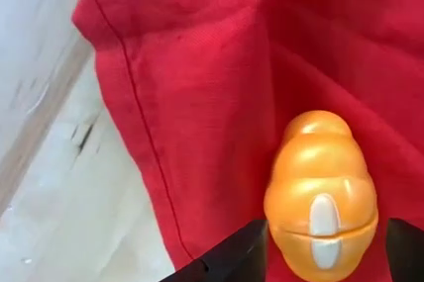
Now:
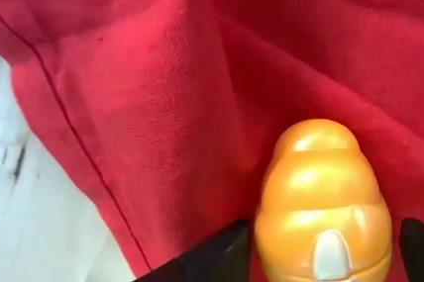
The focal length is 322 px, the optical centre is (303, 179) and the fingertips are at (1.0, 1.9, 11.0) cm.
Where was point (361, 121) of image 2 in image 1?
[362, 123]
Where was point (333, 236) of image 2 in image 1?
[325, 199]
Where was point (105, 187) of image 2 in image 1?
[155, 157]
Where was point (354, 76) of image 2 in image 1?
[358, 89]
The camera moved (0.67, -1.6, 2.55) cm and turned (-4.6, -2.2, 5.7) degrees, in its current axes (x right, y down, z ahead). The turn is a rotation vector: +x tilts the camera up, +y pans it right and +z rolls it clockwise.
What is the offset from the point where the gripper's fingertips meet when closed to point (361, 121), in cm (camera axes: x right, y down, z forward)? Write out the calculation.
In image 1: (362, 123)
Lens distortion: small
Corrected for the turn = (362, 123) rotated by (4.6, 2.2, -5.7) degrees = (369, 89)
Parallax in y = 89 - 121 = -32 px
Pixels from centre = 89 - 179 = -90 px
Depth = (focal length × move down - pixels from centre × move ahead) / parallax = (322 × (-1.6) - (-90) × 2.55) / (-32) = (-515.2 - (-229.5)) / (-32) = -285.7 / (-32) = 8.9 cm
Right of the camera = (x - centre x) × depth / focal length = (361 - 303) × 8.9 / 322 = 1.6 cm
Down from the camera = (y - centre y) × depth / focal length = (121 - 179) × 8.9 / 322 = -1.6 cm
Offset = (right, down, depth) - fingertips = (1.6, -1.6, 8.9) - (1.0, 1.9, 11.0) = (0.6, -3.5, -2.1) cm
Would closing now pinch that exact spot? no
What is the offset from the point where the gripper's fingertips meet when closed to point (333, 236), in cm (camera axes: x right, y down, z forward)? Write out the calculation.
In image 1: (325, 199)
Lens distortion: small
Corrected for the turn = (325, 199) rotated by (4.6, 2.2, -5.7) degrees = (338, 170)
Parallax in y = 170 - 236 = -66 px
Pixels from centre = 170 - 179 = -9 px
Depth = (focal length × move down - pixels from centre × move ahead) / parallax = (322 × (-1.6) - (-9) × 2.55) / (-66) = (-515.2 - (-22.95)) / (-66) = -492.25 / (-66) = 7.5 cm
Right of the camera = (x - centre x) × depth / focal length = (333 - 303) × 7.5 / 322 = 0.7 cm
Down from the camera = (y - centre y) × depth / focal length = (236 - 179) × 7.5 / 322 = 1.3 cm
Offset = (right, down, depth) - fingertips = (0.7, 1.3, 7.5) - (1.0, 1.9, 11.0) = (-0.3, -0.6, -3.5) cm
Would closing now pinch that exact spot? maybe
